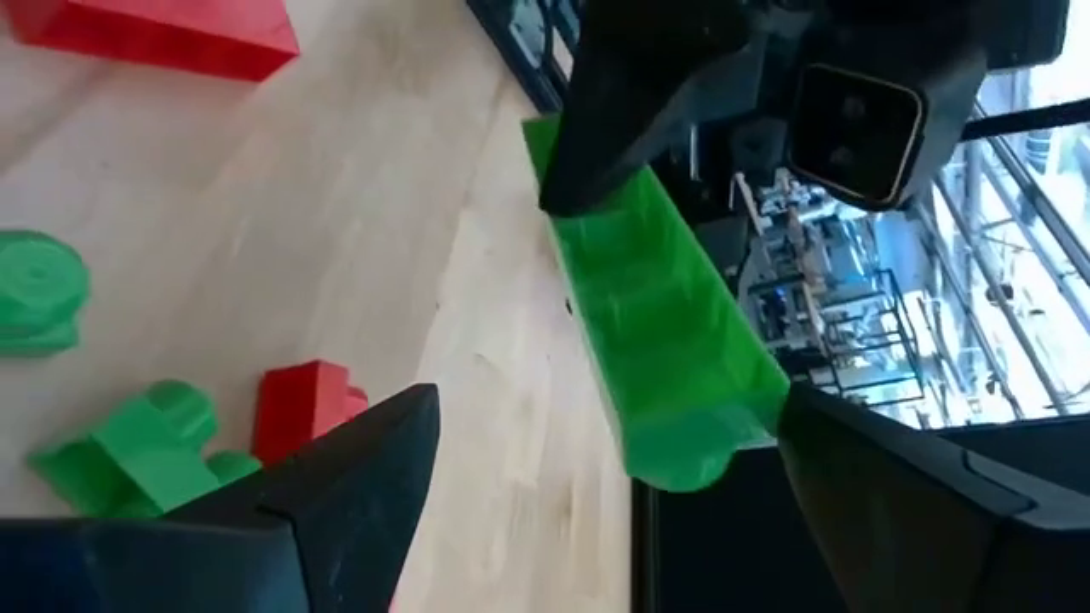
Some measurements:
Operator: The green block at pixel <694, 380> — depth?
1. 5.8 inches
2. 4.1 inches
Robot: 2
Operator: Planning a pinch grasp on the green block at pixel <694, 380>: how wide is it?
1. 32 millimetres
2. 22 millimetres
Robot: 1
